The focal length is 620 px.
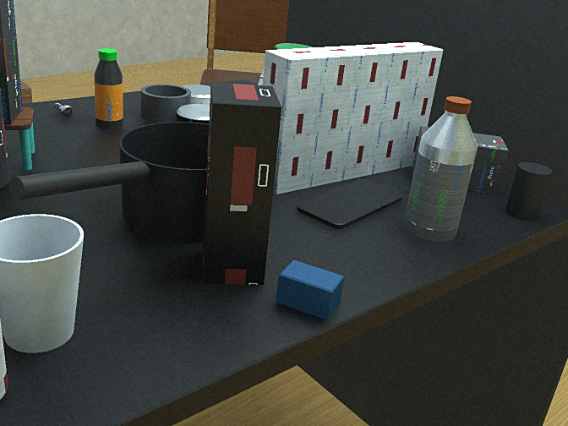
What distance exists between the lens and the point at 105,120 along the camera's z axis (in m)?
1.06

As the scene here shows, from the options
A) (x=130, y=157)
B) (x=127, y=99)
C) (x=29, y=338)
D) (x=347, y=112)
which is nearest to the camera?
(x=29, y=338)

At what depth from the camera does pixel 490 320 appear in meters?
1.24

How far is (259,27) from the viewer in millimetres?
2806

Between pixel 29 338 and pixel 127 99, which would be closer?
pixel 29 338

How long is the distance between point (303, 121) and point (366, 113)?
120mm

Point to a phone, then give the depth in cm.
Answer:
(349, 203), 86.8 cm

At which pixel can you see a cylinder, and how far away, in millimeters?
(528, 191), 876 millimeters

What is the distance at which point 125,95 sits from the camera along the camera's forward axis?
125.3 cm

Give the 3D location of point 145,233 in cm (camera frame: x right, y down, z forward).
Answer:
(-16.5, 2.5, 74.3)

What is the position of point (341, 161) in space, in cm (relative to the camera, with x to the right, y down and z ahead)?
(8.6, -7.7, 94.1)

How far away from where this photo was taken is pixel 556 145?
1.06m

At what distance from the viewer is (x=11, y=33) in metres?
0.83

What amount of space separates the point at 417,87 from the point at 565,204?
0.34 meters

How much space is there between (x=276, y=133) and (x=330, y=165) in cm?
34.2

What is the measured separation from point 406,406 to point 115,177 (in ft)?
3.47

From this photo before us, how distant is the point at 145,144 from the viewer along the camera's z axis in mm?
822

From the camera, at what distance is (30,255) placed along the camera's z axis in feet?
1.85
